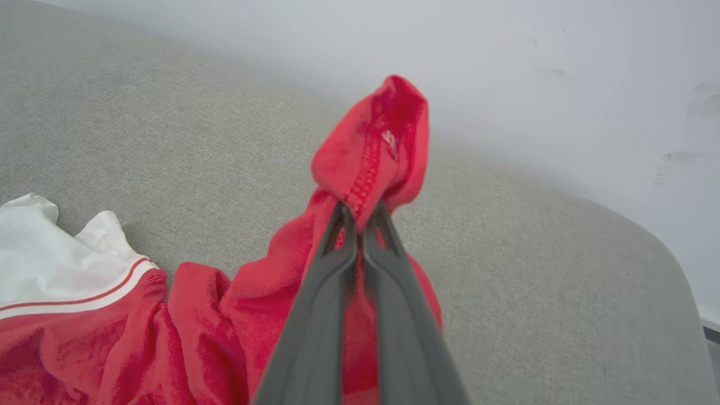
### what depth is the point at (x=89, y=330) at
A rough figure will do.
Approx. 213 millimeters.

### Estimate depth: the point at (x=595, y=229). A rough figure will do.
Approx. 375 millimeters.

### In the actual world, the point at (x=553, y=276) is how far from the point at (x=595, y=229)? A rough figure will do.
Approx. 106 millimeters.

